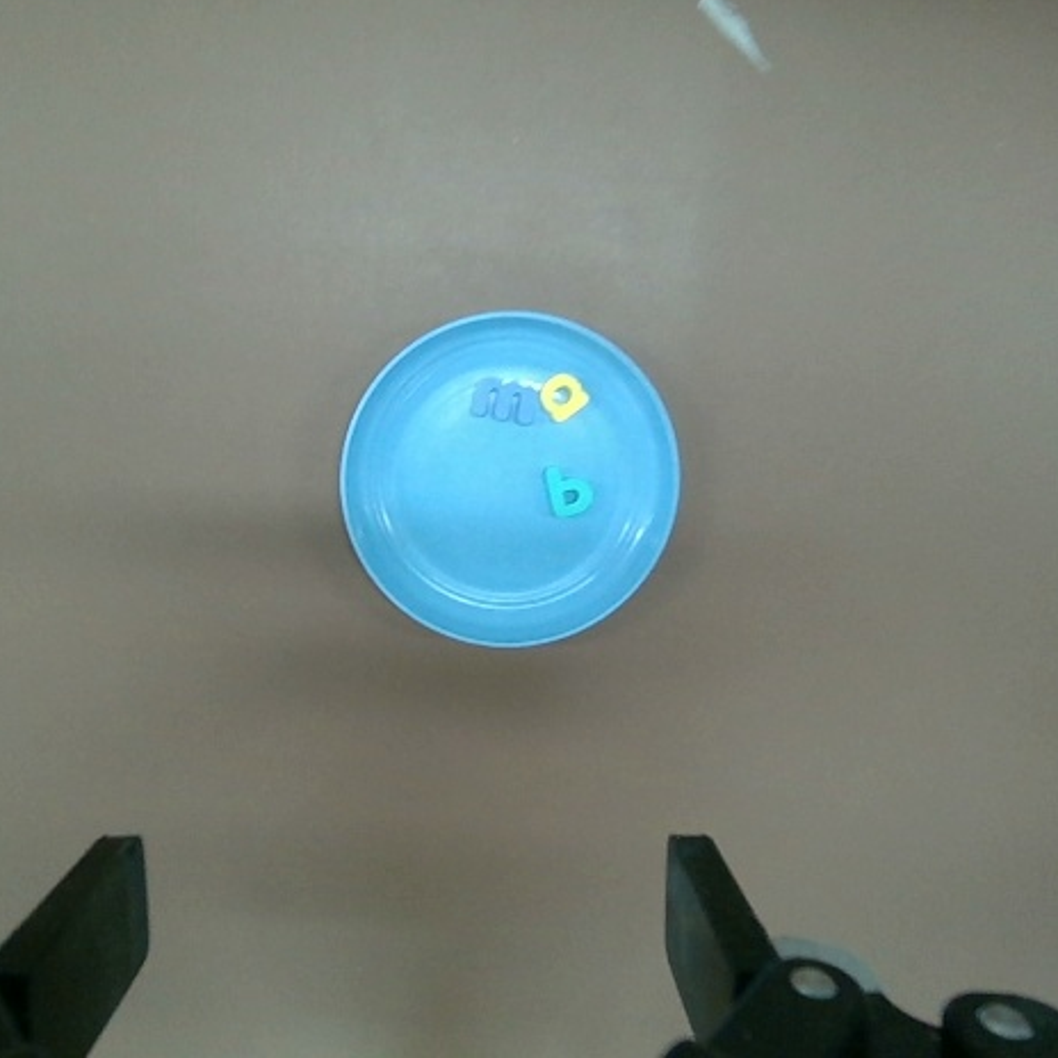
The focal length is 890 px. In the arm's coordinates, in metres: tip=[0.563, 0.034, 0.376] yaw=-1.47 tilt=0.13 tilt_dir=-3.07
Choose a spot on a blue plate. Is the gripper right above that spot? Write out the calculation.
Blue plate: pixel (438, 536)
Where the gripper would land: (450, 491)
Gap right in the picture ≈ -0.008 m
Gap up in the picture ≈ -0.027 m
Picture right, in the arm's axes = (cos(yaw), sin(yaw)) = (cos(-1.47), sin(-1.47)) = (0.101, -0.995)
Picture up, in the arm's axes = (-sin(yaw), cos(yaw)) = (0.995, 0.101)
Move = gap right * picture right + gap up * picture up = -0.008 * (0.101, -0.995) + (-0.027) * (0.995, 0.101) = (-0.028, 0.005) m
Goal = tip + move = (0.563, 0.034) + (-0.028, 0.005) = (0.535, 0.039) m
Distance to move = sqrt((-0.028)^2 + 0.005^2) = 0.028 m
Lined up (within 0.02 m)? 0.028 >= 0.02, so no
